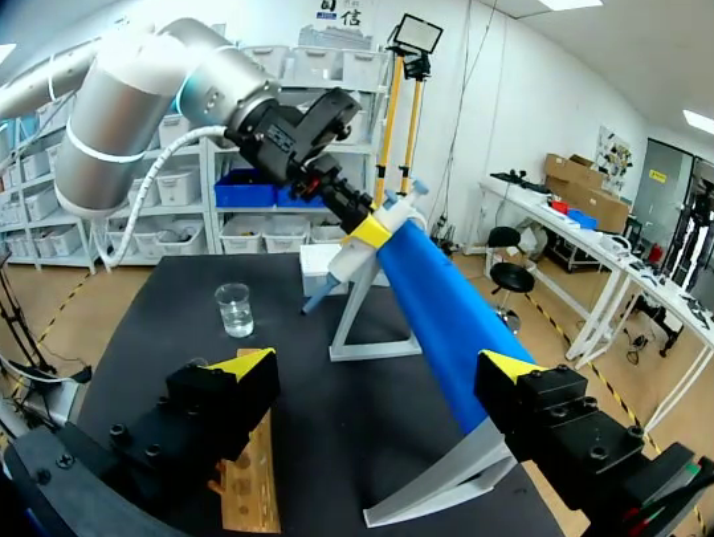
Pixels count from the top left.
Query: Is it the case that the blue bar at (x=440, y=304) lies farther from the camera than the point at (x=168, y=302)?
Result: Nope
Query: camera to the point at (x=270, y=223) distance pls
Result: ~6.9 feet
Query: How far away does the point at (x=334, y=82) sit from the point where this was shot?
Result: ~4.8 feet
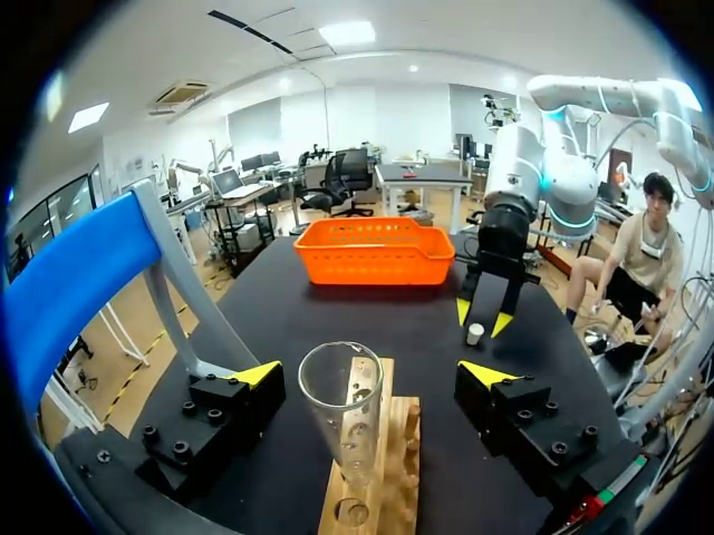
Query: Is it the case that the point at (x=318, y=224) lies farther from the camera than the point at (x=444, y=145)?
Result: Nope
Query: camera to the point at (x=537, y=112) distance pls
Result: ~11.1 feet
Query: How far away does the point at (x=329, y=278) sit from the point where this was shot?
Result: ~1.5 feet
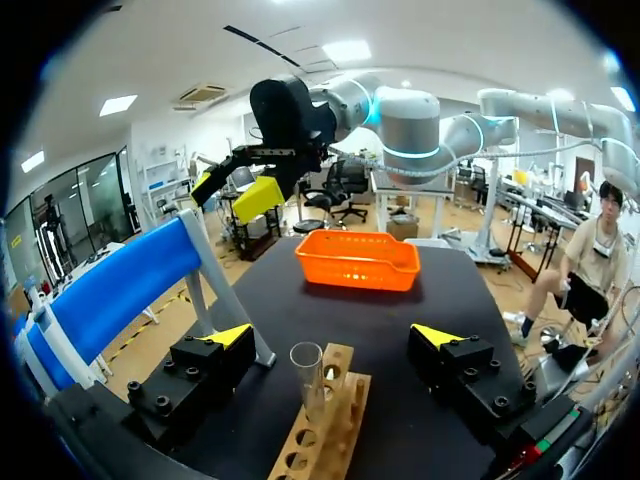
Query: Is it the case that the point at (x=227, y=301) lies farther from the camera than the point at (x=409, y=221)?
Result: Nope
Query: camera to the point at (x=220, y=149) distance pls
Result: ~15.6 feet
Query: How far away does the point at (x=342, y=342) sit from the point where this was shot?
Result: ~1.2 feet
